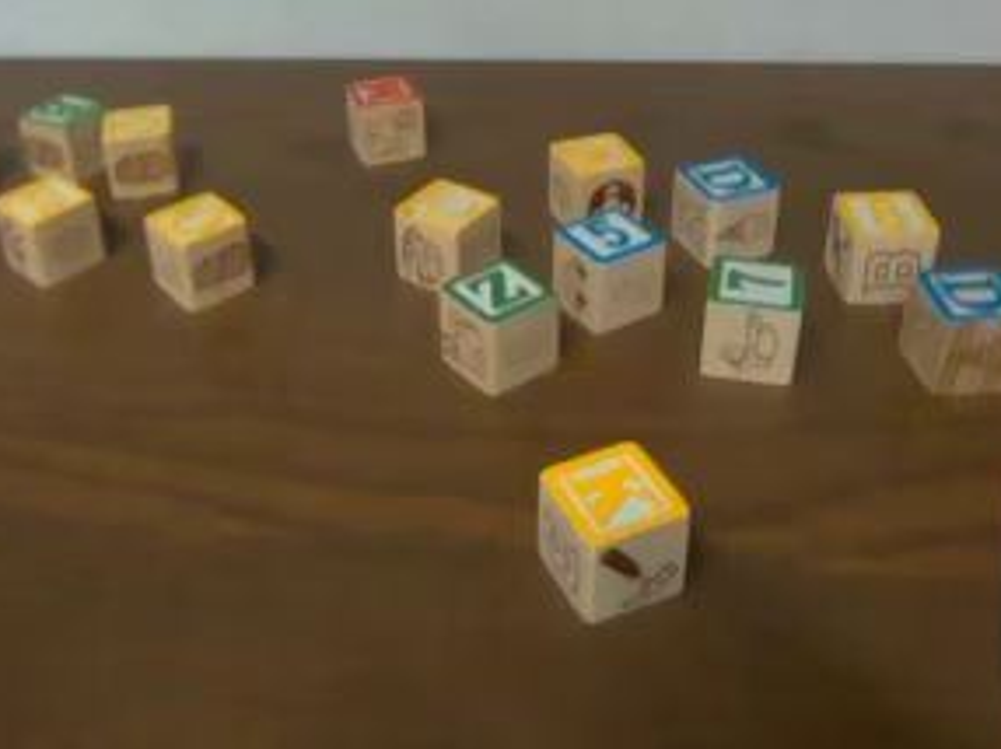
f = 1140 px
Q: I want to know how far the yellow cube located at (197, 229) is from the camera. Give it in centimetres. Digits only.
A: 42.5
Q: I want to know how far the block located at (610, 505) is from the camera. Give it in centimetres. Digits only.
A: 29.5
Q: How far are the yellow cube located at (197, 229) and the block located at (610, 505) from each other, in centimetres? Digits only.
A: 19.8
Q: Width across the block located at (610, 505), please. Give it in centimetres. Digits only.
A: 4.3
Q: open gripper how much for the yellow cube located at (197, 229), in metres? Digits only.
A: 0.037
